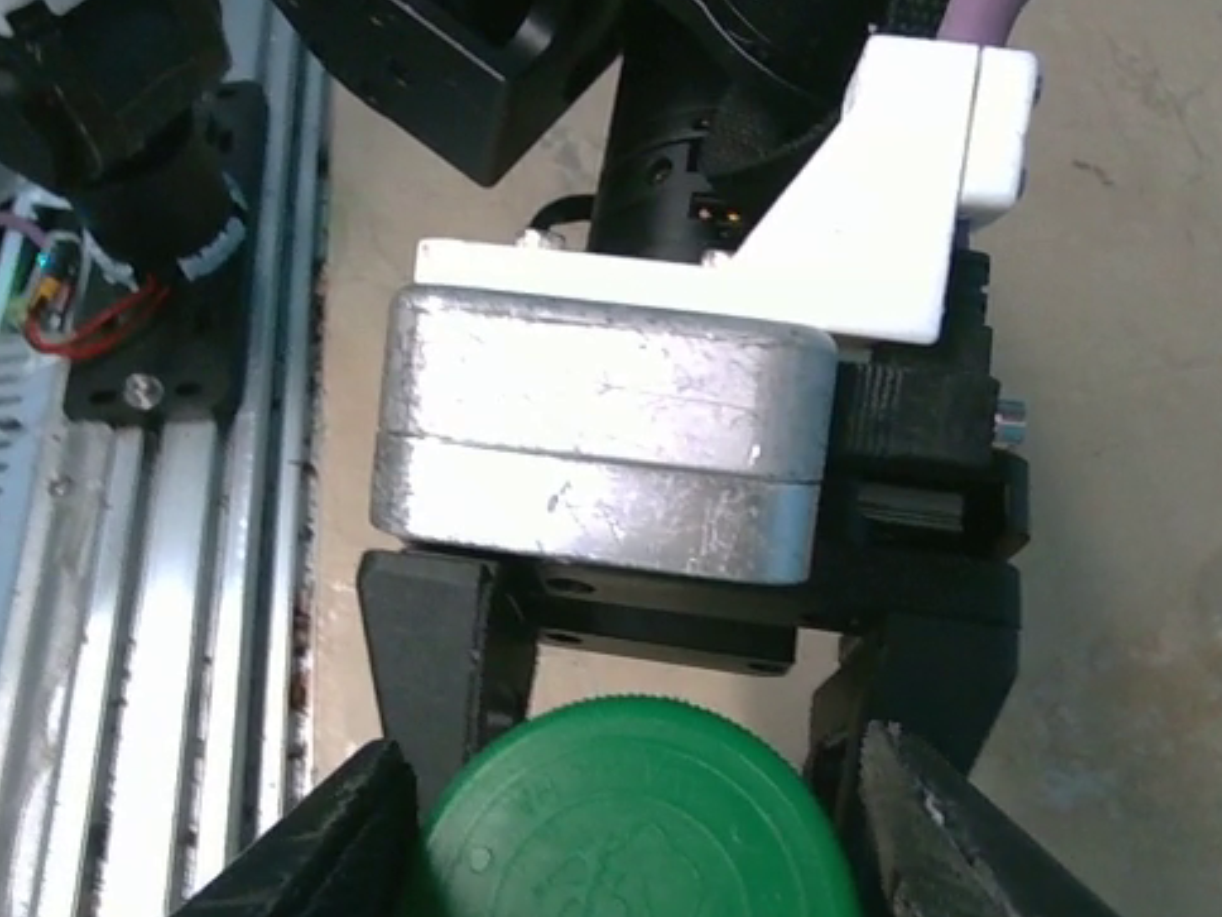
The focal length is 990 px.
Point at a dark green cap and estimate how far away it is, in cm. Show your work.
Position in the image: (627, 893)
Edge pixels: (410, 879), (852, 879)
Apparent span = 852 − 410 = 442 px
Physical span ≈ 3.6 cm
Depth = focal length × physical span / apparent span = 990 × 3.6 / 442 = 8.1 cm
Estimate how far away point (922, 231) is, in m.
0.093
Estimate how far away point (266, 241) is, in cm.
45.9
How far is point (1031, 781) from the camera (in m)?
0.337
